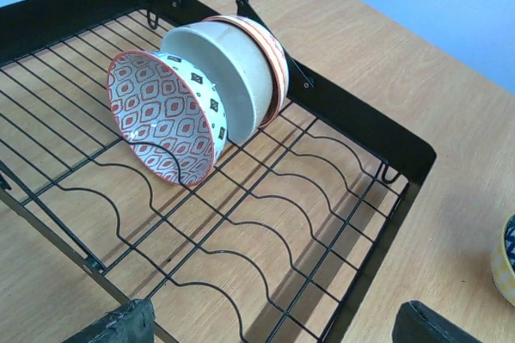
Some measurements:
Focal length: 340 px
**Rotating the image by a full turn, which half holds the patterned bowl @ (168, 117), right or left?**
left

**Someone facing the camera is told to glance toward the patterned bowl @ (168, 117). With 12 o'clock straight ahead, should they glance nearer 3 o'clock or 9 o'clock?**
3 o'clock

